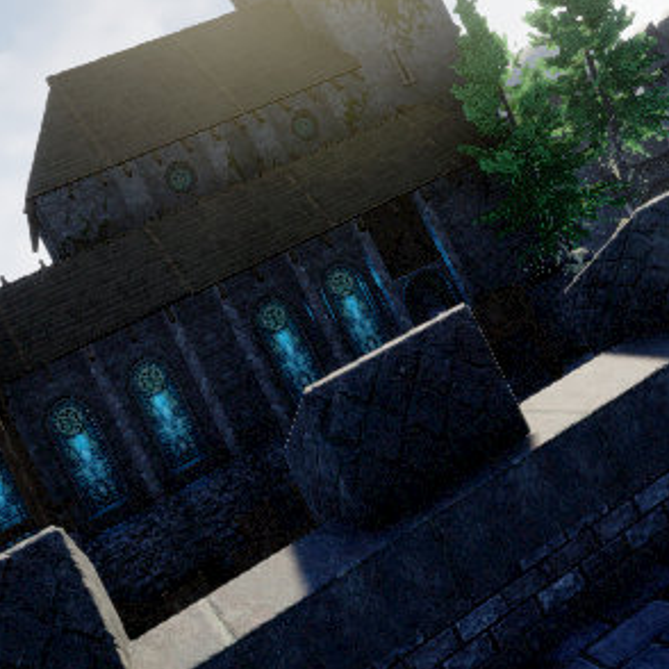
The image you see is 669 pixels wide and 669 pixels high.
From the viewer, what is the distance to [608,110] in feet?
98.6

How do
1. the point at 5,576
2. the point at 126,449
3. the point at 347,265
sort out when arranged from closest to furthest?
1. the point at 5,576
2. the point at 126,449
3. the point at 347,265

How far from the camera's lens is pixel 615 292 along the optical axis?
6334 mm

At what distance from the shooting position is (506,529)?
476cm

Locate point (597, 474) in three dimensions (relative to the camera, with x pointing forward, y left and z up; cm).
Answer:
(503, -167, -89)

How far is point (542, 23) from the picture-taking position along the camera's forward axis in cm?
3006

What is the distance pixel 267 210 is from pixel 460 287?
815cm

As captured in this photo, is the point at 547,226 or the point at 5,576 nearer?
the point at 5,576

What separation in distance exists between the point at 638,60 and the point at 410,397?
97.0ft

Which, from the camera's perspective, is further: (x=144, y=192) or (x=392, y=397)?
(x=144, y=192)

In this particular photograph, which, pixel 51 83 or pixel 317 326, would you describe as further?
pixel 51 83

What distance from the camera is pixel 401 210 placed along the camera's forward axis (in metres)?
28.8

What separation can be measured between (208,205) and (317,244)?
4.45 meters

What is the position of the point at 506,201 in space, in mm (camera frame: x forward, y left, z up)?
(27537, -6188, 5018)

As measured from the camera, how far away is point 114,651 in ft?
13.5

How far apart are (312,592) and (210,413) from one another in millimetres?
21235

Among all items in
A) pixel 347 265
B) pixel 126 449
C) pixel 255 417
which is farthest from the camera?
pixel 347 265

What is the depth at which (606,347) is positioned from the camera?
6747mm

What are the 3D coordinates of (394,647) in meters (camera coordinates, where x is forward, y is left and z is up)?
(4.43, -0.32, -1.80)

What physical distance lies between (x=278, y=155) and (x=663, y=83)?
118 ft

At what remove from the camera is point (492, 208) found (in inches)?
1194

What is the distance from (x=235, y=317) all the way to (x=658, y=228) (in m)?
20.7

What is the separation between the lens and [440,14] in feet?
111
